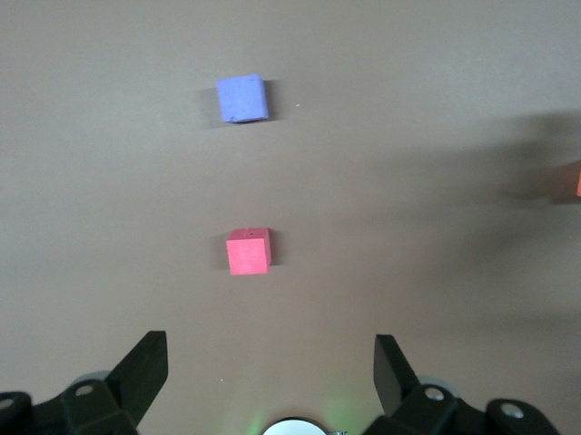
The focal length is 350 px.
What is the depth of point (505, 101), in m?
0.54
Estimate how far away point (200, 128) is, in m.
0.57
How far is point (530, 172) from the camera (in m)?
0.57
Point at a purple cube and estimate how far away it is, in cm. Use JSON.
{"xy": [242, 99], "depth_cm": 49.9}
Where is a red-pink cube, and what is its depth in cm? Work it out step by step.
Pixel: (250, 251)
Edges: (247, 228), (249, 274)
Apparent size = √((249 − 247)² + (274 − 228)²) = 46 px
True size ≈ 7.8 cm
Depth = focal length × true size ÷ apparent size = 350 × 7.8 ÷ 46 = 59.3 cm
